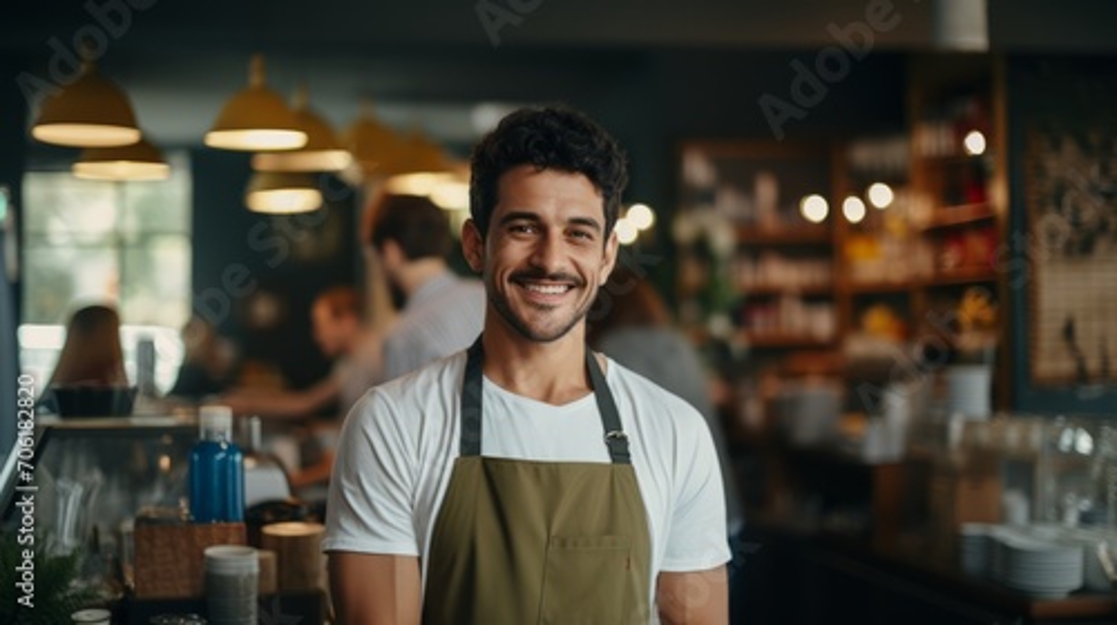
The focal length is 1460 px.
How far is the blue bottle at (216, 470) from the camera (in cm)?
320.7
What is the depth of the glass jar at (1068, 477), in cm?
491.0
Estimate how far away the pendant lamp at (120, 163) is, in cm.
589.1
